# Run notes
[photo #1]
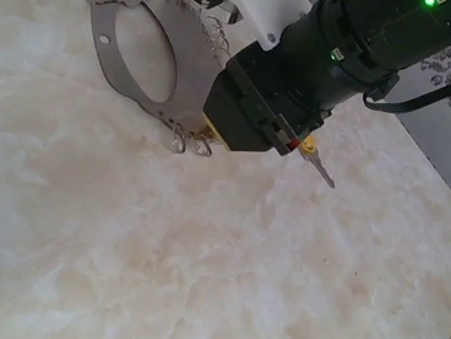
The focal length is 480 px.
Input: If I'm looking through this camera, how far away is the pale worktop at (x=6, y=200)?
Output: roughly 10.3 in
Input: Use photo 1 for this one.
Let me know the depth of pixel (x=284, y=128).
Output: roughly 11.2 in
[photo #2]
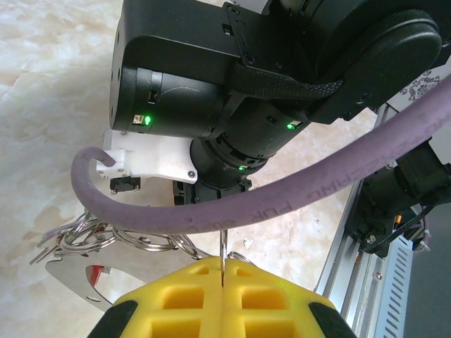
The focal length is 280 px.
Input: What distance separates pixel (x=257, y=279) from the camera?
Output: roughly 3.0 in
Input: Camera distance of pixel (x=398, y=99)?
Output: roughly 25.0 in
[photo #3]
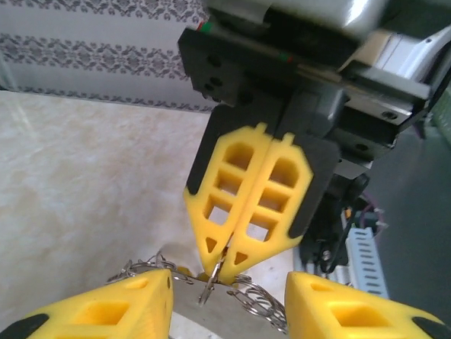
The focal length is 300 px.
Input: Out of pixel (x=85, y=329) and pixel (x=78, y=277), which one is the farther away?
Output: pixel (x=78, y=277)
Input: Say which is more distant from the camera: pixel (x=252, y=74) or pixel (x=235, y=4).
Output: pixel (x=252, y=74)
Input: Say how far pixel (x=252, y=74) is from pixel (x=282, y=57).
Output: roughly 0.5 in
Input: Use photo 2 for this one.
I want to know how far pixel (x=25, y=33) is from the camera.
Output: roughly 14.7 in
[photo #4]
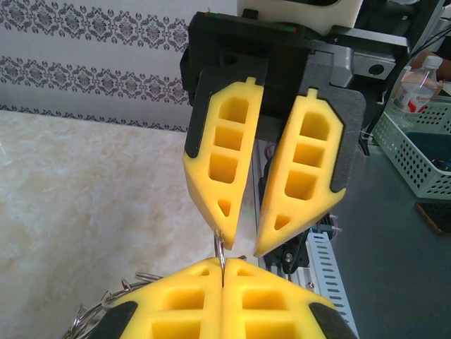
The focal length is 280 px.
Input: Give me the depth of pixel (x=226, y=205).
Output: roughly 4.1 in
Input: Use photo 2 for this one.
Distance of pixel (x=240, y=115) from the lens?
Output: roughly 6.8 in
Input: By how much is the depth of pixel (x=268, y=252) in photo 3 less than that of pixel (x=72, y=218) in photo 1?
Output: 6.4 in
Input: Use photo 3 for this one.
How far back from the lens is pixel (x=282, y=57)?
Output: roughly 4.6 in
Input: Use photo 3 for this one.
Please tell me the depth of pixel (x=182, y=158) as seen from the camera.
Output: roughly 22.9 in
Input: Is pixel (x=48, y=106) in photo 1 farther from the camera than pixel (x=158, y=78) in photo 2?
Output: yes
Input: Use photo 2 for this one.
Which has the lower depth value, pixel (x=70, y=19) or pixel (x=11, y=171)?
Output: pixel (x=11, y=171)
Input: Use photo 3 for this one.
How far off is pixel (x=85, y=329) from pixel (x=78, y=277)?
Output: roughly 15.8 in
